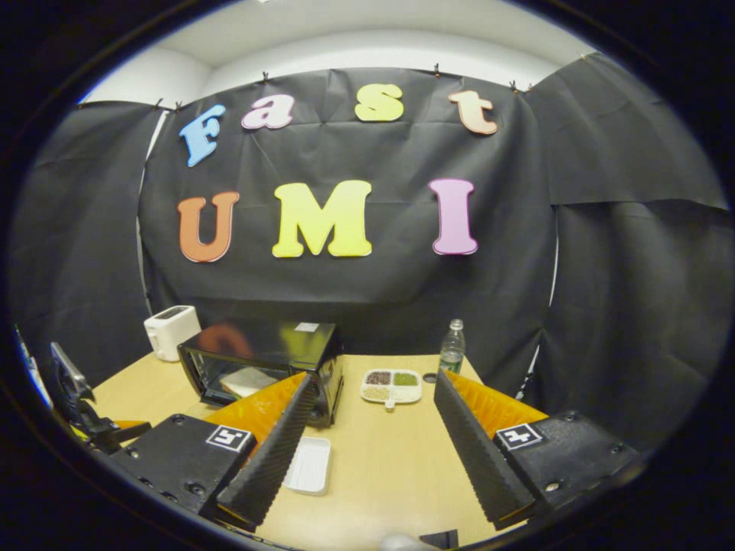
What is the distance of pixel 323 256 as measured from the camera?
81.2cm

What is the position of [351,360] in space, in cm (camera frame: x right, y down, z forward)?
(-5.2, 30.0, 73.0)

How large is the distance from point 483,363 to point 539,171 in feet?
2.918

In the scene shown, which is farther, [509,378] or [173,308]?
[509,378]

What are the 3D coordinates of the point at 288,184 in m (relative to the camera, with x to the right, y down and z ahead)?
(-0.278, -0.365, 0.781)

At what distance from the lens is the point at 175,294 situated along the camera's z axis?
33.00 inches

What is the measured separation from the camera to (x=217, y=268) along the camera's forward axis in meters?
0.817

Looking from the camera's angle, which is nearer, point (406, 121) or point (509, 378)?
point (406, 121)

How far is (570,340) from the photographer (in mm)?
631

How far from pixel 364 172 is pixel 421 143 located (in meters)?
0.242

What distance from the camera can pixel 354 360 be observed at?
72.9 cm

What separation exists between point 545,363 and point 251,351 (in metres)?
1.031

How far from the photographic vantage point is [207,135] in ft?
2.332

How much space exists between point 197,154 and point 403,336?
1.176 m

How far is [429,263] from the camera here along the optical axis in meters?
0.794

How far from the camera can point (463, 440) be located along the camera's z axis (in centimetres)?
8.2

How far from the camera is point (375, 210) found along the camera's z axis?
78.5cm

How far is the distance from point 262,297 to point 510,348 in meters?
0.980

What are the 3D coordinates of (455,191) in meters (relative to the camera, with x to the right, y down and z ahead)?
(0.293, -0.321, 0.749)

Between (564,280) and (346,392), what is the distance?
0.851 m
